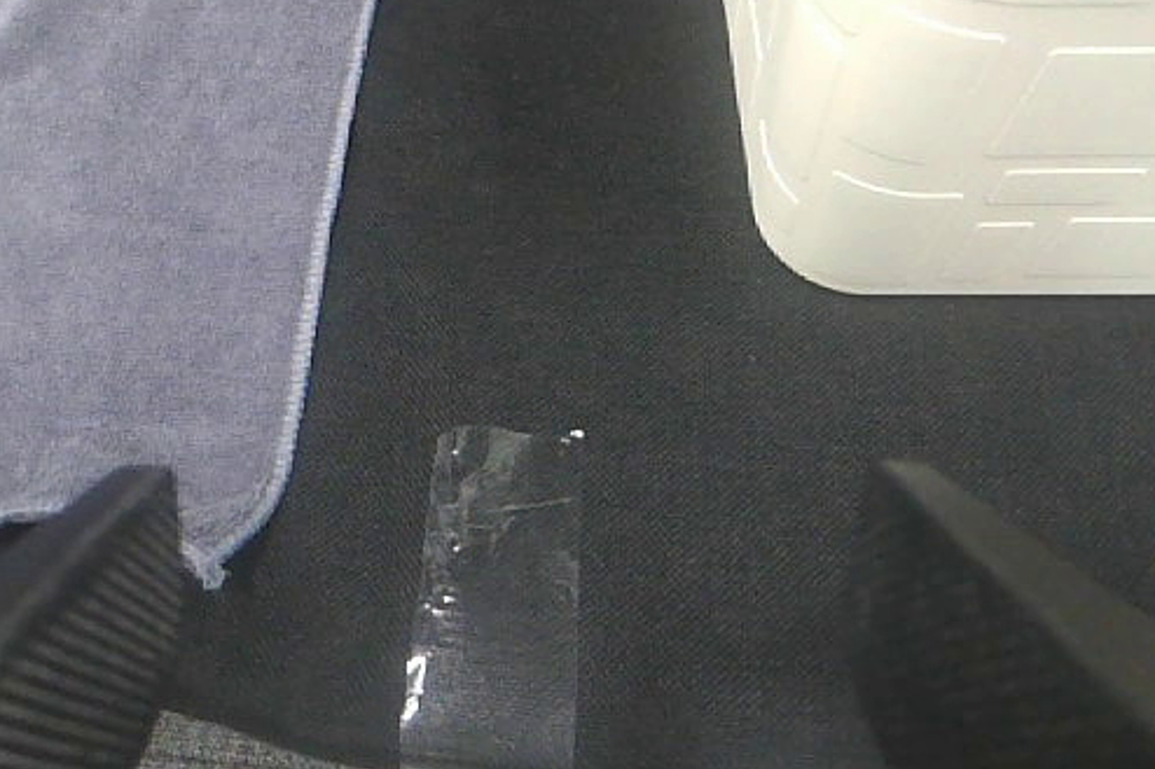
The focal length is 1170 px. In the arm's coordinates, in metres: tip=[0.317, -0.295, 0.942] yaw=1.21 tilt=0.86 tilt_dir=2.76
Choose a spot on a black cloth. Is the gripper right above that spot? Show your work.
Black cloth: at (552, 262)
Spot straight below the gripper: (481, 748)
Error right in the picture ≈ 0.023 m
Error up in the picture ≈ 0.144 m
Picture right, in the arm's axes = (cos(yaw), sin(yaw)) = (cos(1.21), sin(1.21)) = (0.353, 0.936)
Picture up, in the arm's axes = (-sin(yaw), cos(yaw)) = (-0.936, 0.353)
Move = error right × picture right + error up × picture up = 0.023 × (0.353, 0.936) + 0.144 × (-0.936, 0.353) = (-0.127, 0.072) m
Goal = tip + move = (0.317, -0.295) + (-0.127, 0.072) = (0.190, -0.223) m
Length of the move = √((-0.127)² + 0.072²) = 0.146 m
Lined up (within 0.02 m)? 0.146 ≥ 0.02, so no
